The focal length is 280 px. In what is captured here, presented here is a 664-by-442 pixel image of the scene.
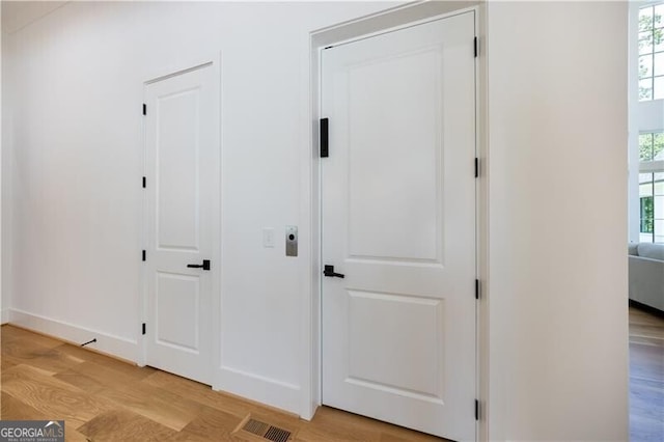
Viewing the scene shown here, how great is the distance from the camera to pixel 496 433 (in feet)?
4.19

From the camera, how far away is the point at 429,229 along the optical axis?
154 centimetres

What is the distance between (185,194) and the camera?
2.13 m

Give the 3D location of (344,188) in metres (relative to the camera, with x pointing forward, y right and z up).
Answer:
(1.73, 0.08, 0.20)

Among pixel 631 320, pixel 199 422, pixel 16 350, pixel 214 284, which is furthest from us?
pixel 631 320

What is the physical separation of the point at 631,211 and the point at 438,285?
6.27 m

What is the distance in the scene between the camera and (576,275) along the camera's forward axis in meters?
1.19

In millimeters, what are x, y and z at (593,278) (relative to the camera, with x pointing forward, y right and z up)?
(1172, 1112, -244)

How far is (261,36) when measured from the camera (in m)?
1.82

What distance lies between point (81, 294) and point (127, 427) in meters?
1.69

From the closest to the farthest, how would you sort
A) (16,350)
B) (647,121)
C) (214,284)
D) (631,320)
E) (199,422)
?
1. (199,422)
2. (214,284)
3. (16,350)
4. (631,320)
5. (647,121)

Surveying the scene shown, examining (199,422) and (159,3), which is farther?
(159,3)

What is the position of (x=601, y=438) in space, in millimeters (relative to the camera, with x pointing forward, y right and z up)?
(1189, 1160, -936)

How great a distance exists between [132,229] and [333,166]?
1856 millimetres

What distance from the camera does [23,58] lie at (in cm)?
310

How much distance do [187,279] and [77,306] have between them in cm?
152

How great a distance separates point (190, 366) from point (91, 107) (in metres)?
2.52

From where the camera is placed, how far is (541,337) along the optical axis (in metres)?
1.23

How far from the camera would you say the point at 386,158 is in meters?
1.62

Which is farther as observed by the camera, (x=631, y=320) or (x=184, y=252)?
(x=631, y=320)

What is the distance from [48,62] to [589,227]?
474cm

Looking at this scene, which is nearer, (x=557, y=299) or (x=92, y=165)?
(x=557, y=299)

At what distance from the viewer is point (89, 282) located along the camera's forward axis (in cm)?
260
